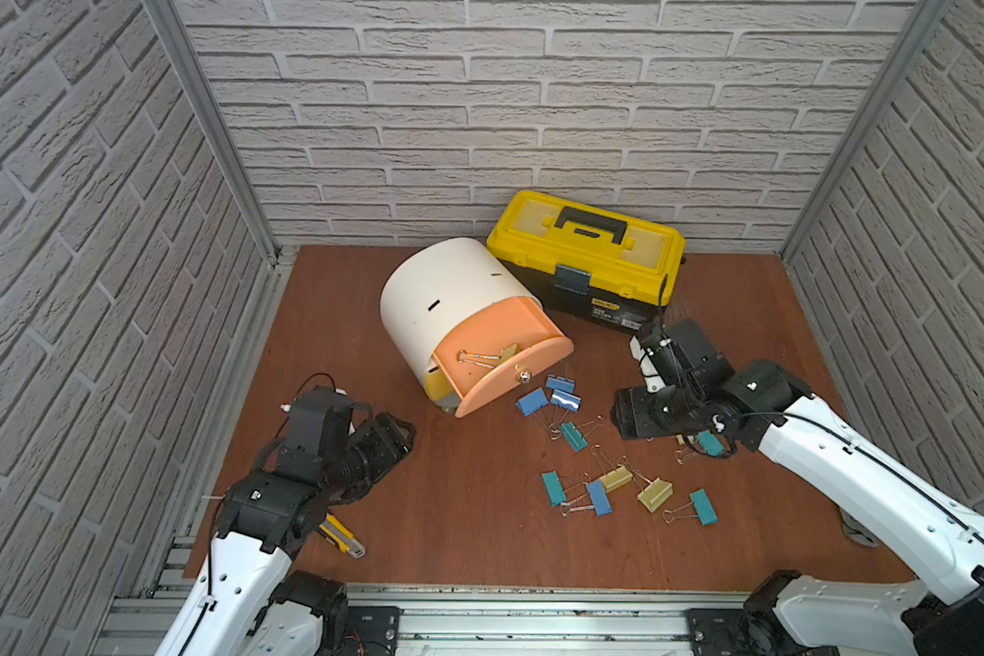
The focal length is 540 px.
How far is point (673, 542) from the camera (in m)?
0.848
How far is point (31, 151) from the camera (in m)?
0.622
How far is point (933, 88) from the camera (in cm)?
85.7
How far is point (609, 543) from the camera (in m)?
0.843
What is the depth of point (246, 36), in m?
0.900
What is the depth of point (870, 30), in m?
0.893
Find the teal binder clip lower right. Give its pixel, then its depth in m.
(698, 505), 0.870 m
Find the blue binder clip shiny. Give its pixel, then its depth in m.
(568, 401), 0.980 m
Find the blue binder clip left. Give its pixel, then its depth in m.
(536, 399), 0.982 m
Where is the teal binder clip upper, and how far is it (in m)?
(573, 435), 0.942 m
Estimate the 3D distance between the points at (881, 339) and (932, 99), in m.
0.401
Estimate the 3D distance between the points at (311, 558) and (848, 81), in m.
1.199
